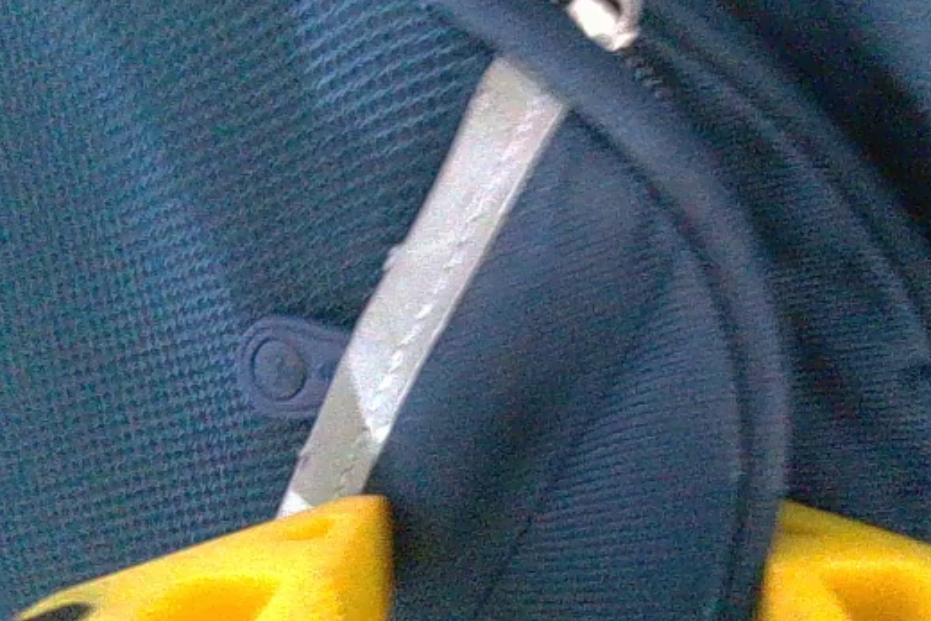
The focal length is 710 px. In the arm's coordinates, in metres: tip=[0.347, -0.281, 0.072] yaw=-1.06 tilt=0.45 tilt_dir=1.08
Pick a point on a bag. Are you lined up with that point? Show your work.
Bag: at (790, 260)
Going straight down, the gripper lands at: (545, 533)
Offset right in the picture ≈ 0.030 m
Offset up in the picture ≈ 0.037 m
Picture right, in the arm's axes = (cos(yaw), sin(yaw)) = (cos(-1.06), sin(-1.06)) = (0.489, -0.872)
Picture up, in the arm's axes = (-sin(yaw), cos(yaw)) = (0.872, 0.489)
Move = offset right · picture right + offset up · picture up = 0.030 · (0.489, -0.872) + 0.037 · (0.872, 0.489) = (0.047, -0.008) m
New position = tip + move = (0.347, -0.281) + (0.047, -0.008) = (0.394, -0.289) m
Distance to move = √(0.047² + (-0.008)²) = 0.048 m
Lined up (within 0.02 m)? 0.048 ≥ 0.02, so no
